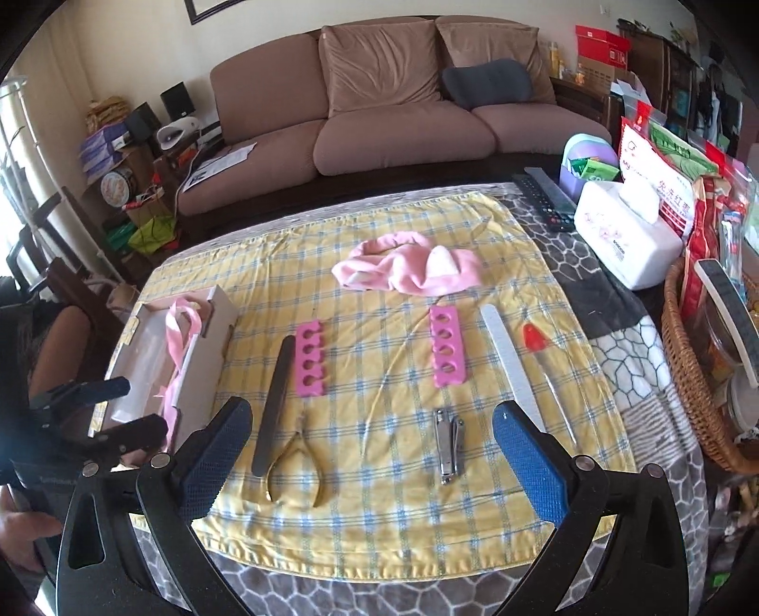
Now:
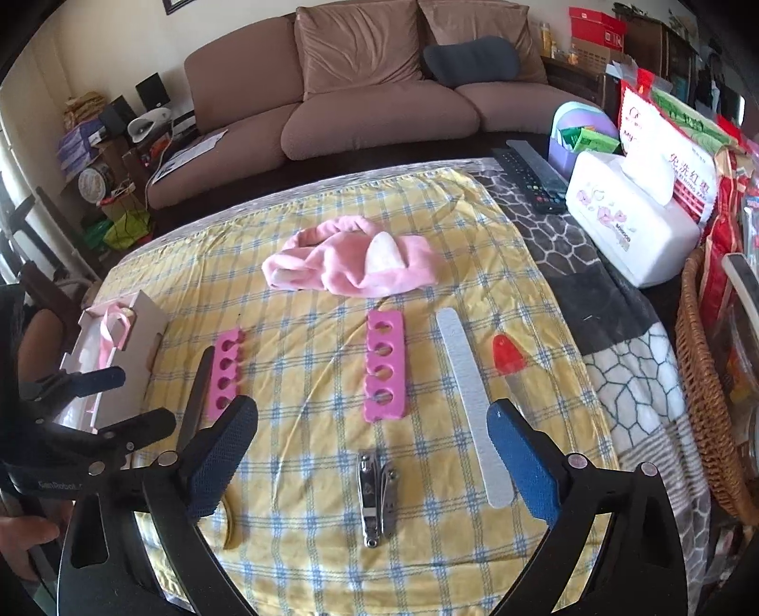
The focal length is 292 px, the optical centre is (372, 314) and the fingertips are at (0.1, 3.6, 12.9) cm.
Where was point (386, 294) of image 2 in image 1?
[442, 293]
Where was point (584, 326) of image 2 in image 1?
[589, 318]
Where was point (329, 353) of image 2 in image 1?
[401, 338]
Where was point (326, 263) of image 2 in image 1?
[394, 268]
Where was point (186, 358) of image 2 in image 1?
[264, 346]
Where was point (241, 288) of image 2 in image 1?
[311, 287]
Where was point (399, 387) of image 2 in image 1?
[459, 361]
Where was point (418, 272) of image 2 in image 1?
[468, 277]
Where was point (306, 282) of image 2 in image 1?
[373, 284]
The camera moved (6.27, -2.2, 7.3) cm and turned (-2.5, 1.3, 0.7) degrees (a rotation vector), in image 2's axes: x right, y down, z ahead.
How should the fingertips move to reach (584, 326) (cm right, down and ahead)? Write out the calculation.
In image 1: (589, 318)
Lens distortion: too large to triangulate
Depth ≈ 22.1 cm
Right of the camera ≈ 19.9 cm
Down from the camera ≈ 1.1 cm
Offset = (right, down, depth) − fingertips = (19.9, 1.1, 22.1) − (0.1, 3.6, 12.9) = (19.8, -2.5, 9.2) cm
Would closing now pinch that exact spot? no
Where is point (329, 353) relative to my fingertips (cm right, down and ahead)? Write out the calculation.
In image 1: (401, 338)
Lens distortion: small
With the camera's turn undone = (401, 338) rotated by (2.5, -1.3, -0.7) degrees = (394, 325)
Shift in x = 394 − 329 = 65 px
Pixels from centre = 394 − 372 = 22 px
Depth = (focal length × move right − pixels from centre × move ahead) ÷ shift = (292 × 6.27 − 22 × 7.3) ÷ 65 = (1830.84 − 160.6) ÷ 65 = 1670.24 ÷ 65 = 25.7 cm
Right of the camera = (x − centre x) × depth ÷ focal length = (329 − 372) × 25.7 ÷ 292 = -3.8 cm
Down from the camera = (y − centre y) × depth ÷ focal length = (353 − 314) × 25.7 ÷ 292 = 3.4 cm
Offset = (right, down, depth) − fingertips = (-3.8, 3.4, 25.7) − (0.1, 3.6, 12.9) = (-3.9, -0.2, 12.8) cm
Would closing now pinch that exact spot? no
